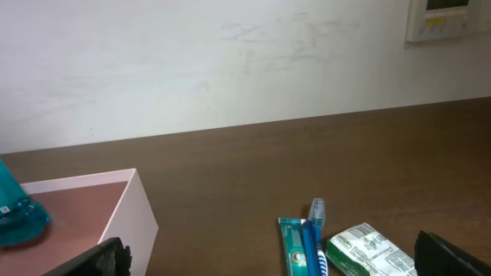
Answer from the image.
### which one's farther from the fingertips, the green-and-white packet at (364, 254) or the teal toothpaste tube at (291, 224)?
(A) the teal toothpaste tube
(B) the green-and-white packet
A

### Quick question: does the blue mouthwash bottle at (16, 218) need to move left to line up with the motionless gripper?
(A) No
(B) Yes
A

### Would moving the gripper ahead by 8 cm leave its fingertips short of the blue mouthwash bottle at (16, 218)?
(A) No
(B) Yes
B

